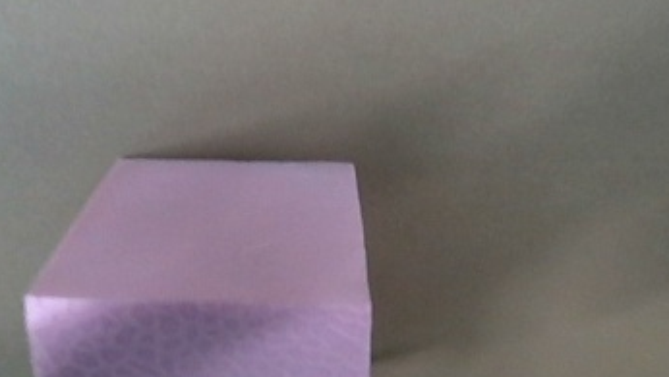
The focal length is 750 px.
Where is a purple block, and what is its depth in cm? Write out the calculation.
Position in the image: (198, 318)
Endpoints: (30, 357), (369, 363)
Apparent size = √((369 − 30)² + (363 − 357)²) = 339 px
Actual size ≈ 5.8 cm
Distance = focal length × actual size / apparent size = 750 × 5.8 / 339 = 12.8 cm
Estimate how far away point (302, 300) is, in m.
0.124
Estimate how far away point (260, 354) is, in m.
0.126
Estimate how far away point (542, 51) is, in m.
0.171
